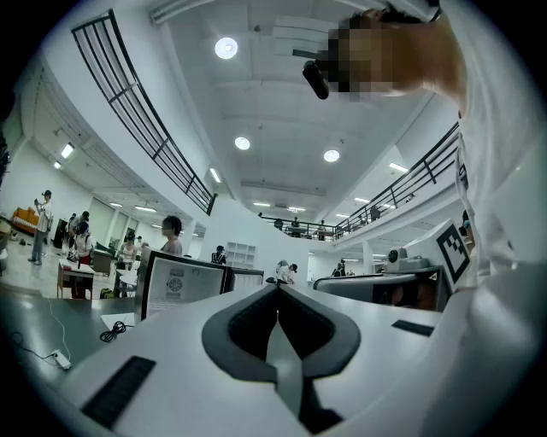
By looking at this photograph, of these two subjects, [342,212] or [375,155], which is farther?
[342,212]

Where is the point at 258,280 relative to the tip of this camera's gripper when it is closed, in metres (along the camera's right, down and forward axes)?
(-0.140, 0.426, 0.852)

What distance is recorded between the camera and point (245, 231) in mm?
4563

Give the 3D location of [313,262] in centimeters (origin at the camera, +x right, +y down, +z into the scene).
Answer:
(170.0, 190.3, 549.2)

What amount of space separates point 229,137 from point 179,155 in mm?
1820

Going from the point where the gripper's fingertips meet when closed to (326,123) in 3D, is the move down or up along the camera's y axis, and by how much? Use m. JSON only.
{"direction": "up", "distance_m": 2.840}

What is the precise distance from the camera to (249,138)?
3868 millimetres

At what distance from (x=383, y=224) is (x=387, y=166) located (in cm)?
242.7

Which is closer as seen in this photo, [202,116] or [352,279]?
[352,279]

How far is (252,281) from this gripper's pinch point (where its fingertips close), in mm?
898

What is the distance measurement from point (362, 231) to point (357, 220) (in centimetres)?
85.9

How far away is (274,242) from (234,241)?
55.76 inches

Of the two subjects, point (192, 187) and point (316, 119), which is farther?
point (192, 187)

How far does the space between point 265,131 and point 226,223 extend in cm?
342.9

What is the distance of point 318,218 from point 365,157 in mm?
3898

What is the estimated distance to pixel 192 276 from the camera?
714 millimetres

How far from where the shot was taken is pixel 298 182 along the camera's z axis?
5493mm

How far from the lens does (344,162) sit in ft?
13.561

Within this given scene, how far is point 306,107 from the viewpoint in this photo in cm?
276.5

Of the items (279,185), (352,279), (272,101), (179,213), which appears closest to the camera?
(352,279)

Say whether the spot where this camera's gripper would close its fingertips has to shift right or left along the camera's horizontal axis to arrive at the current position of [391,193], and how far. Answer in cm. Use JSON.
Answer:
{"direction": "right", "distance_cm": 330.3}

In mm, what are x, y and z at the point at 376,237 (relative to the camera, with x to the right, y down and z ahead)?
(3147, 550, 3397)

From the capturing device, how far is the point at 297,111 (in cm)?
289.7

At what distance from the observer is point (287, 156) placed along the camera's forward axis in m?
4.385

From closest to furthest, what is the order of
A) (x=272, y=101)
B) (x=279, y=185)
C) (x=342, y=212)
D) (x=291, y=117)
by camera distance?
(x=272, y=101)
(x=291, y=117)
(x=279, y=185)
(x=342, y=212)

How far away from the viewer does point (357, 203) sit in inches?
229.84

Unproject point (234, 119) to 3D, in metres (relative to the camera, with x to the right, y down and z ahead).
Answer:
(-1.237, -3.092, 3.251)
